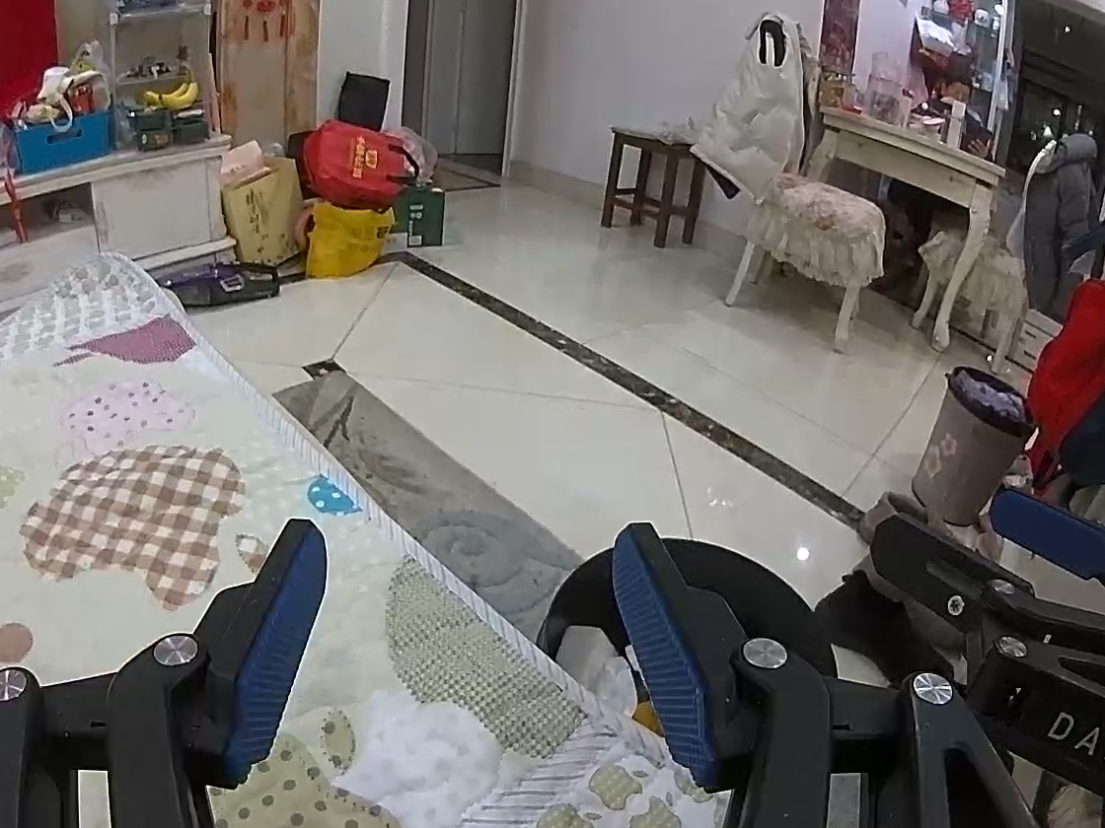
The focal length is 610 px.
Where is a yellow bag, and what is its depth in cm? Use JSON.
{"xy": [347, 237], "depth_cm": 188.5}
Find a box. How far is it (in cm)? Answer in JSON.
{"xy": [45, 148], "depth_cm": 127.3}
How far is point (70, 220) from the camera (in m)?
1.460
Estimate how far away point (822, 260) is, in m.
1.702
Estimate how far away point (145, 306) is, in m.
0.511
